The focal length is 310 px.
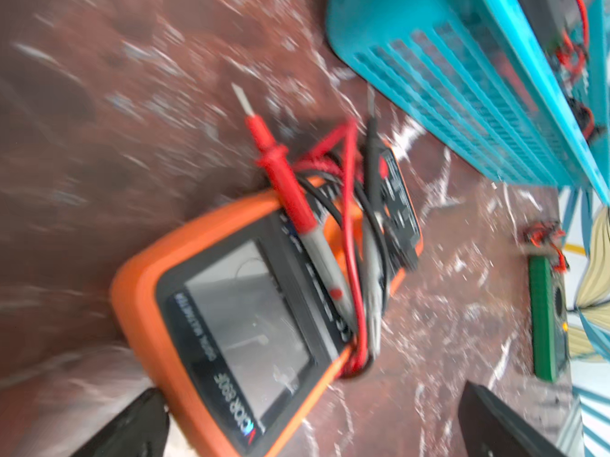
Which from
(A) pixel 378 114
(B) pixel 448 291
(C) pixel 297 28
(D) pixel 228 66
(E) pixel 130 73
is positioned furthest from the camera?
(B) pixel 448 291

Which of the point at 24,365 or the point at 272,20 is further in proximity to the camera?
the point at 272,20

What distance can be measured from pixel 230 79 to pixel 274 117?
2.9cm

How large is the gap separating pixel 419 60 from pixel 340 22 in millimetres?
52

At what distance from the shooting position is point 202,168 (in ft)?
0.474

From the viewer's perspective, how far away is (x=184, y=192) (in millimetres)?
139

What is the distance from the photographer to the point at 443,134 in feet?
0.885

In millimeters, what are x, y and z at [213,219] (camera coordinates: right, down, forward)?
(-32, -3, 110)

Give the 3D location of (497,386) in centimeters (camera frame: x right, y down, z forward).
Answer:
(22.6, 17.3, 35.2)

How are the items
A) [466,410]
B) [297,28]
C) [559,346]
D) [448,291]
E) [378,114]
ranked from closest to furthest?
1. [466,410]
2. [297,28]
3. [378,114]
4. [448,291]
5. [559,346]

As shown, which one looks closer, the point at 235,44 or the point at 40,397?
the point at 40,397

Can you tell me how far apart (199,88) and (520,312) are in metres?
0.471

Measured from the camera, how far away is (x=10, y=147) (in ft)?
0.342

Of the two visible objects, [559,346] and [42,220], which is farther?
[559,346]

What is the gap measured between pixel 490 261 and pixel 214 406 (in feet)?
1.184

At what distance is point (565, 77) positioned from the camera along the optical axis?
0.224 metres

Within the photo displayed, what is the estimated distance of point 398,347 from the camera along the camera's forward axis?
0.768 ft

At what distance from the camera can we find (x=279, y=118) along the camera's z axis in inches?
6.85

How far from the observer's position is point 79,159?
11.5cm

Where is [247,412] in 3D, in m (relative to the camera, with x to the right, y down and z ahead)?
(-0.019, 0.058, 0.103)

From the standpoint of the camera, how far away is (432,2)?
0.430ft

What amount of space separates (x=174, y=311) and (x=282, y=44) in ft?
0.500

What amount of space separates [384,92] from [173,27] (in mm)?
148
